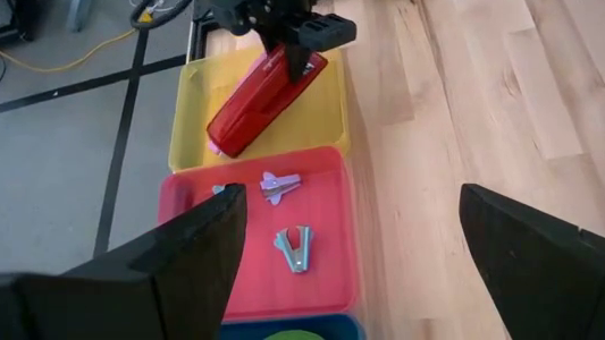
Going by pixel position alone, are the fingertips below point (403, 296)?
No
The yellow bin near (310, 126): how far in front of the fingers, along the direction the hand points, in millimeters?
Roughly 420 mm
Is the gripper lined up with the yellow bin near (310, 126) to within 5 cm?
No
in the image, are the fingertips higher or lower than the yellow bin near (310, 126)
Lower
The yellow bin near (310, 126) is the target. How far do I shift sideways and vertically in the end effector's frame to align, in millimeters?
32 mm to the left / 111 mm down
